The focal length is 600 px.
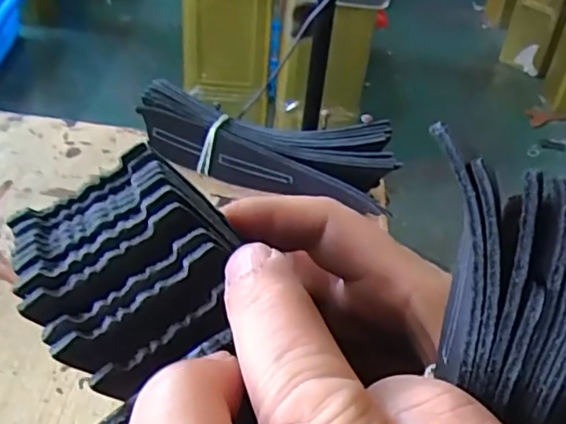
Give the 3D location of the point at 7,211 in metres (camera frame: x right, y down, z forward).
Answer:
(-0.183, 0.000, 0.416)

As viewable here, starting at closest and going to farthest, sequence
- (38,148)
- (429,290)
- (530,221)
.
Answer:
1. (530,221)
2. (429,290)
3. (38,148)

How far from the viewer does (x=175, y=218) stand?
14.8 centimetres

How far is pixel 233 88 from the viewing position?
157.3cm

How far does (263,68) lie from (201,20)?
0.199m

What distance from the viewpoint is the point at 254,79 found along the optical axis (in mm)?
1544

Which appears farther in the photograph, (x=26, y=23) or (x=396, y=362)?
(x=26, y=23)

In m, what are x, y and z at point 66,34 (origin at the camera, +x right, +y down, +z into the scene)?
(-0.796, -0.655, 2.287)

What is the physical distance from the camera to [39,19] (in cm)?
226.1

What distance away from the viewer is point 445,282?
194 mm

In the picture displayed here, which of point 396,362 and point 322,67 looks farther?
point 322,67

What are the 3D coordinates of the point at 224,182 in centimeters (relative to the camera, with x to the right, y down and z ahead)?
(-4.2, -2.2, 44.0)

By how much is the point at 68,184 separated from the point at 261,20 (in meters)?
1.089

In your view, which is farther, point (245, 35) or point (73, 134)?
point (245, 35)

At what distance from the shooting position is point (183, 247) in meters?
0.145

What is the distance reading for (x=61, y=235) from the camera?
0.515 feet

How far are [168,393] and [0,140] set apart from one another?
0.412 meters

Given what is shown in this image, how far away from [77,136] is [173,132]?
86 mm

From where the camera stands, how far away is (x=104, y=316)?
0.141m

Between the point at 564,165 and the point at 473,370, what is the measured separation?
2.048 m

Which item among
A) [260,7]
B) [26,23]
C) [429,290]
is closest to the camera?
[429,290]

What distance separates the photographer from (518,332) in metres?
0.107
